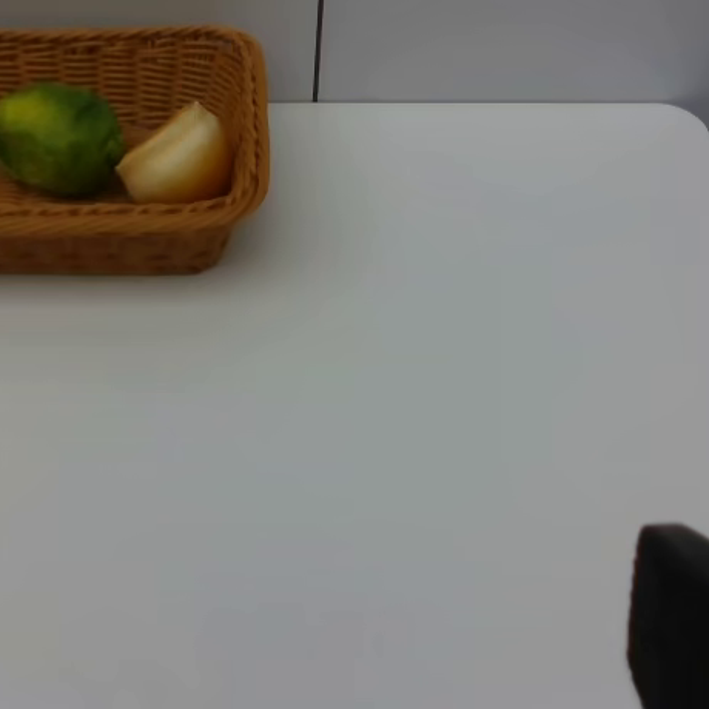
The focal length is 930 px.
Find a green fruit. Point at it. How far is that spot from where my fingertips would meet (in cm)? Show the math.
Where the fingertips would meet: at (290, 584), depth ≈ 12.0 cm
Green fruit: at (56, 137), depth ≈ 53.5 cm
Ahead = object depth - fingertip depth = 53.5 - 12.0 = 41.5 cm
Right of the fingertips ≈ -11.8 cm
Down from the fingertips ≈ -15.0 cm
Total distance = sqrt(ahead^2 + right^2 + down^2) = sqrt(41.5^2 + (-11.8)^2 + (-15.0)^2) = 45.7 cm
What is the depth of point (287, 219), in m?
0.59
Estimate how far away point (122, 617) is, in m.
0.40
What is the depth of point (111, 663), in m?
0.38
